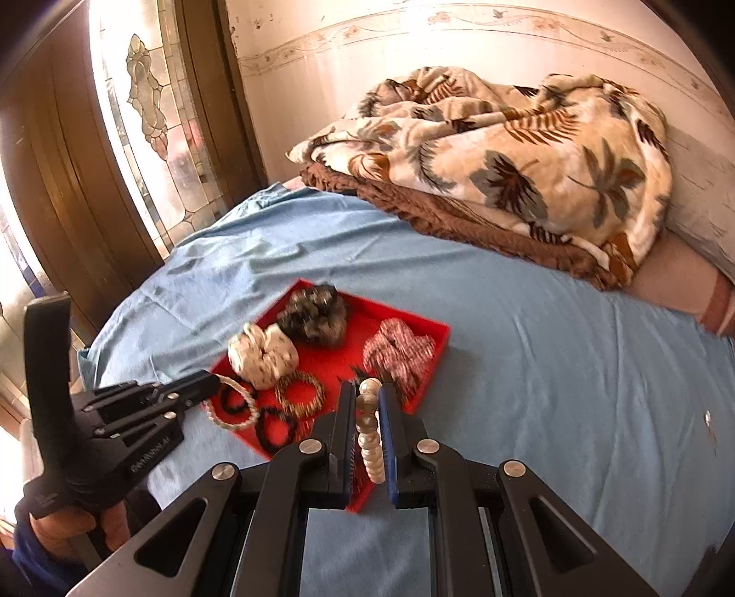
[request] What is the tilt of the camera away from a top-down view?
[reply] Approximately 47°
